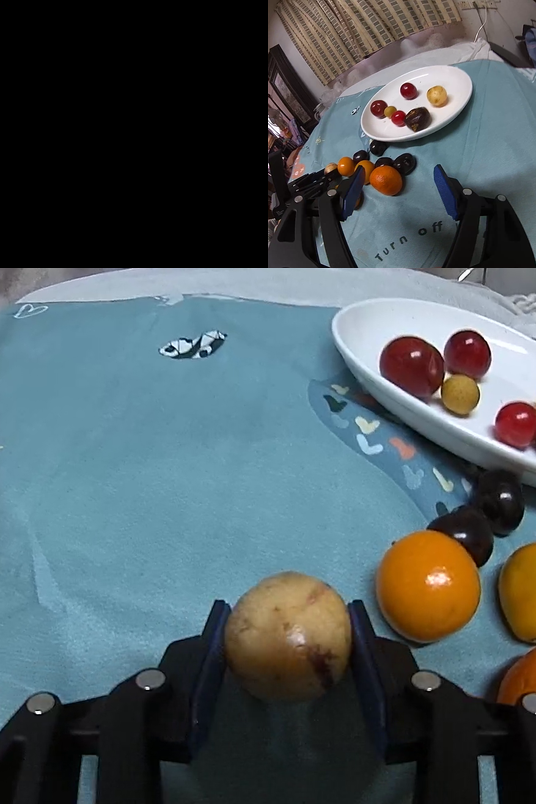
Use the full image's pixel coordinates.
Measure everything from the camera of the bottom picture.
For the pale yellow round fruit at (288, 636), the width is 4 centimeters.
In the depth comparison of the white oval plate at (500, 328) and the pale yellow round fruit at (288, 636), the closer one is the pale yellow round fruit.
